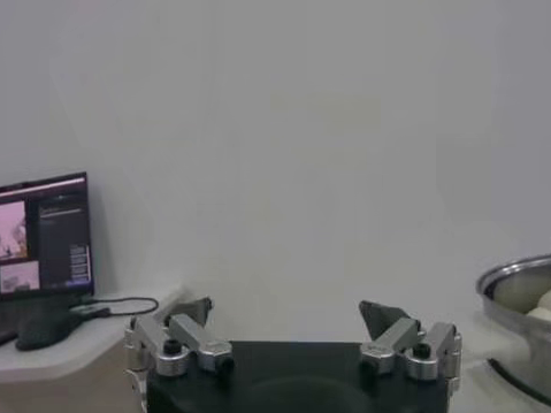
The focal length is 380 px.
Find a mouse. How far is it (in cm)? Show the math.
Location: (44, 329)
Edge pixels: (17, 339), (108, 309)
Apparent size = √((108 - 17)² + (339 - 309)²) = 96 px
Physical size ≈ 13.7 cm
Distance = focal length × physical size / apparent size = 380 × 13.7 / 96 = 54.2 cm
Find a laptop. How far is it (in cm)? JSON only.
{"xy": [18, 236], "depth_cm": 81.5}
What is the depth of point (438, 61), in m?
0.68
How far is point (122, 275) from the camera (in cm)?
81.6
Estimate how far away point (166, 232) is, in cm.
79.3
